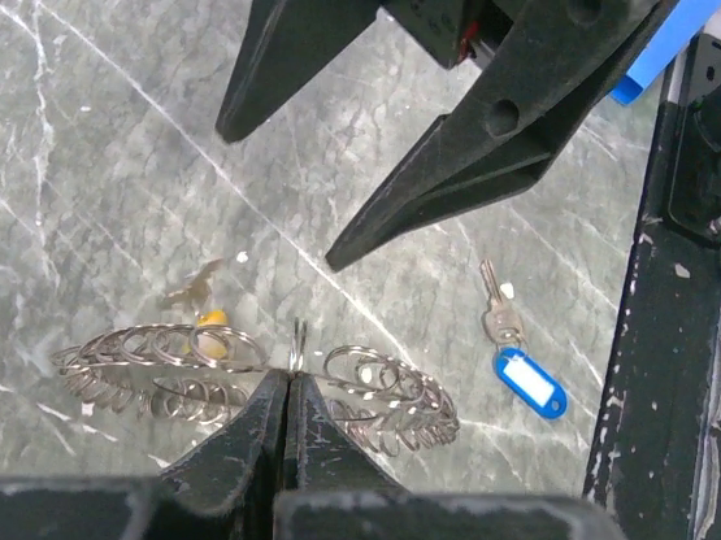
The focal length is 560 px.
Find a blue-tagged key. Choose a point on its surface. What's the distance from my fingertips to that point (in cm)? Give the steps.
Where the fingertips would meet: pixel (292, 381), depth ≈ 14.9 cm
Blue-tagged key: pixel (517, 369), depth ≈ 31.8 cm
Ahead = object depth − fingertip depth = 31.8 − 14.9 = 16.9 cm
Right of the fingertips ≈ 12.1 cm
Down from the fingertips ≈ 1.3 cm
Straight-line distance = √(ahead² + right² + down²) = √(16.9² + 12.1² + 1.3²) = 20.8 cm
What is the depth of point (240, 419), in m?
0.106
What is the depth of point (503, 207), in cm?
36.1
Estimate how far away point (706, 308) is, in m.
0.360
